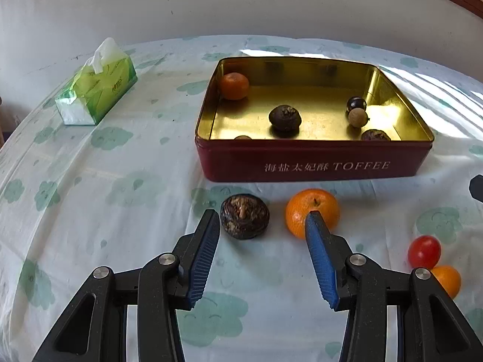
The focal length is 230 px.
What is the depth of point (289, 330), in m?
0.122
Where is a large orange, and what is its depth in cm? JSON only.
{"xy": [308, 200], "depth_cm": 16.2}
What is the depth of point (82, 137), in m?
0.260
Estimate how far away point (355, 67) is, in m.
0.305
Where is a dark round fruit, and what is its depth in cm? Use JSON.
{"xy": [244, 213], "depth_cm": 16.4}
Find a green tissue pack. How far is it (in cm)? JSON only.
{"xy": [107, 75], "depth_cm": 29.0}
